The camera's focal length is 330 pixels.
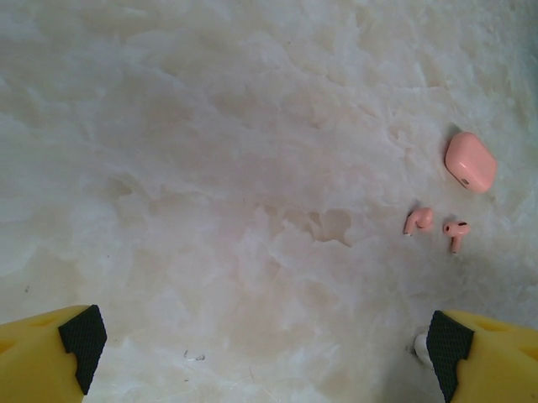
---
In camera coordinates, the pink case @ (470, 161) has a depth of 31 cm.
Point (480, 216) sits 34 cm from the camera.
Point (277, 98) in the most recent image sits 24 cm from the camera.
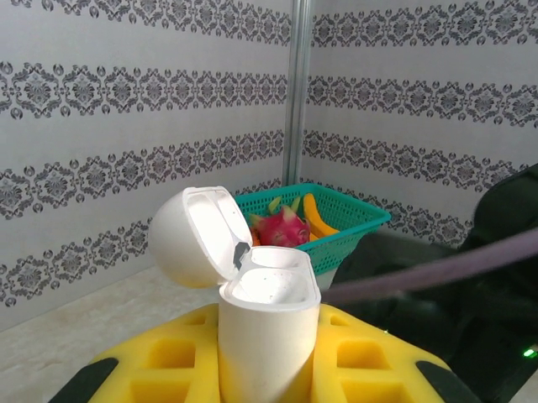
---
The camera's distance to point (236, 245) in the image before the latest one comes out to 21 cm.
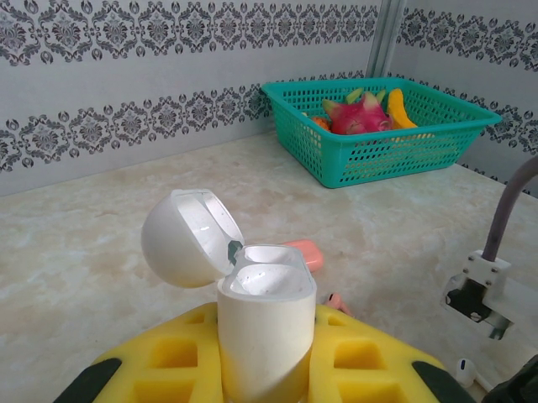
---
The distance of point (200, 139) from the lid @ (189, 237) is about 56 cm.
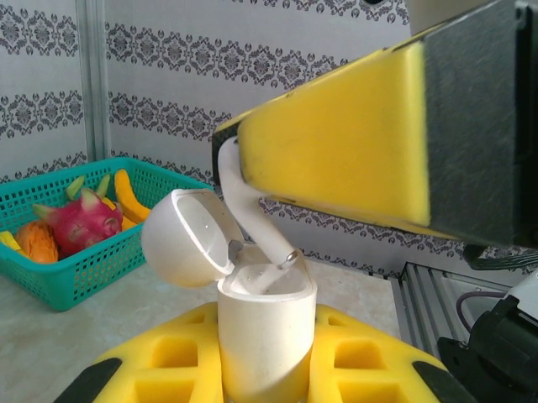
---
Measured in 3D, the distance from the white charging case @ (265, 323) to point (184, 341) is 2 cm.
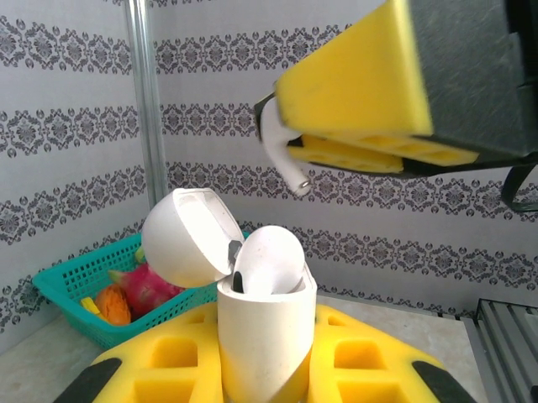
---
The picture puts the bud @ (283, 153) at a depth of 11 cm.
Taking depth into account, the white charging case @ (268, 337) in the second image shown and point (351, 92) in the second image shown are 79 cm apart.
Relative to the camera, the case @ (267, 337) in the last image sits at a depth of 6 cm.
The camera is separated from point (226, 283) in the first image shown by 21 cm.
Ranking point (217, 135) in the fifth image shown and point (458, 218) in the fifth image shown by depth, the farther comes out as point (217, 135) in the fifth image shown.
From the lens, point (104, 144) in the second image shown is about 53 cm away.
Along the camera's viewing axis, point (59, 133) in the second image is 48 cm out.
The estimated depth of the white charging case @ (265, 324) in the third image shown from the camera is 6 cm.
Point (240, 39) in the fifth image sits 65 cm from the camera.
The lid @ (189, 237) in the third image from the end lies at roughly 8 cm from the camera.
